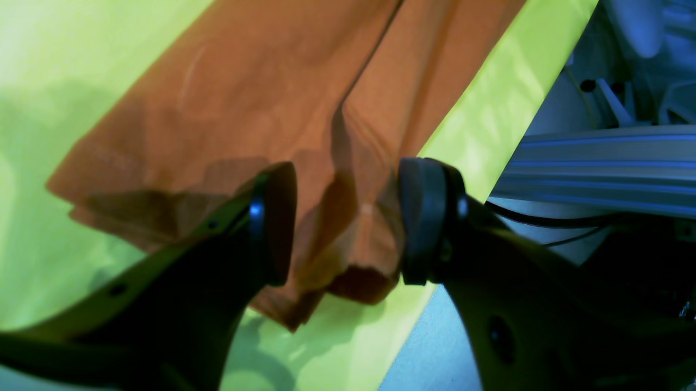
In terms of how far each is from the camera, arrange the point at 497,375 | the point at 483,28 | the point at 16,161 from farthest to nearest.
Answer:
1. the point at 483,28
2. the point at 16,161
3. the point at 497,375

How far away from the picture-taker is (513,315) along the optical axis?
6.7cm

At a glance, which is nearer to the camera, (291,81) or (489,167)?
(291,81)

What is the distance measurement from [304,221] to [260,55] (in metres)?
0.084

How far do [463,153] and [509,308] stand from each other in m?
0.159

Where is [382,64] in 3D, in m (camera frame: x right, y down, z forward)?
(0.015, -0.071, 0.156)

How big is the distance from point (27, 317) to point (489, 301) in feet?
0.544

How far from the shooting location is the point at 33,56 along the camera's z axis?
0.105 meters

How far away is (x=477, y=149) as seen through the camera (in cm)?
21.7

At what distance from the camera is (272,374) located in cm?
15.8

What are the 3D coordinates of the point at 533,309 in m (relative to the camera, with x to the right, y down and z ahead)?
(0.038, 0.023, 0.061)

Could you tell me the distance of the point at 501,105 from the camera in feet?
0.737

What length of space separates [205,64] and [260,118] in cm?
3.2

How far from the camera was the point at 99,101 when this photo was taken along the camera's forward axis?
4.56 inches

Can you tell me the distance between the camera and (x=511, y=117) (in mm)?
231

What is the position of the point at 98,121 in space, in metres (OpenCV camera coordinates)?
(-0.101, -0.031, 0.116)

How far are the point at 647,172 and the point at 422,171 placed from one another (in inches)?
10.44

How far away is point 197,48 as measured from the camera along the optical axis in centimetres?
12.8

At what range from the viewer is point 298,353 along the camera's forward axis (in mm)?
164

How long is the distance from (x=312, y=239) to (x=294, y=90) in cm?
7.5

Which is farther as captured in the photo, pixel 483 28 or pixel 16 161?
pixel 483 28

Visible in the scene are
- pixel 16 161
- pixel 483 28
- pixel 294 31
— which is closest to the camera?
pixel 16 161
